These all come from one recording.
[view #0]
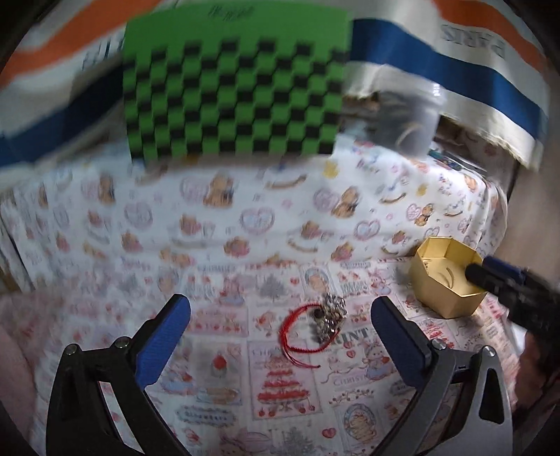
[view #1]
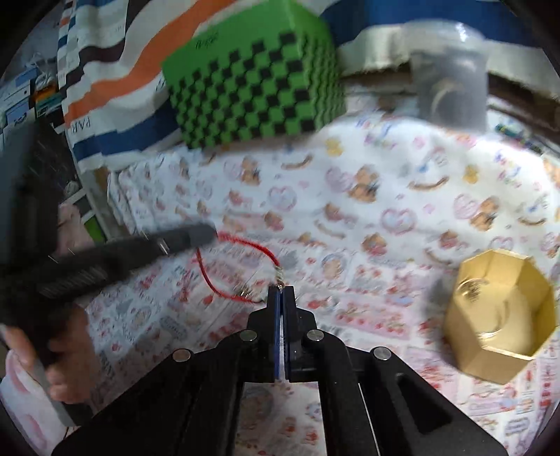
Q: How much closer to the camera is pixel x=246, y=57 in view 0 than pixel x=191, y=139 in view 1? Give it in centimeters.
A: 11.7 centimeters
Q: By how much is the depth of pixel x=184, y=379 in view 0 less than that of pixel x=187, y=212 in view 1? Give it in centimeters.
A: 23.8 centimeters
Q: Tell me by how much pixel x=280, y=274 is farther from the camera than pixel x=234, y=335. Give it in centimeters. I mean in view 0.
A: Roughly 6.8 centimeters
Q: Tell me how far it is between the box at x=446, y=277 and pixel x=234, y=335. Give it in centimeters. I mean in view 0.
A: Roughly 29.1 centimeters
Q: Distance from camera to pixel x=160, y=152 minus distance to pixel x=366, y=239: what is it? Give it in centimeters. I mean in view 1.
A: Roughly 11.7 centimeters
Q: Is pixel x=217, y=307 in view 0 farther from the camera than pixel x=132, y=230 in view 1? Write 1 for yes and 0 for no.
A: 0
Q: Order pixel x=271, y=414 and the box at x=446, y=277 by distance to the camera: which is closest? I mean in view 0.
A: Pixel x=271, y=414
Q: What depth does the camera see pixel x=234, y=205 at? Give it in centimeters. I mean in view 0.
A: Roughly 20.8 centimeters
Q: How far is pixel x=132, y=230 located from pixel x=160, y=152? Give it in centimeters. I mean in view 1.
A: Roughly 31.0 centimeters
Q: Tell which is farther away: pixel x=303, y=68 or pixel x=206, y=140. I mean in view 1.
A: Pixel x=206, y=140
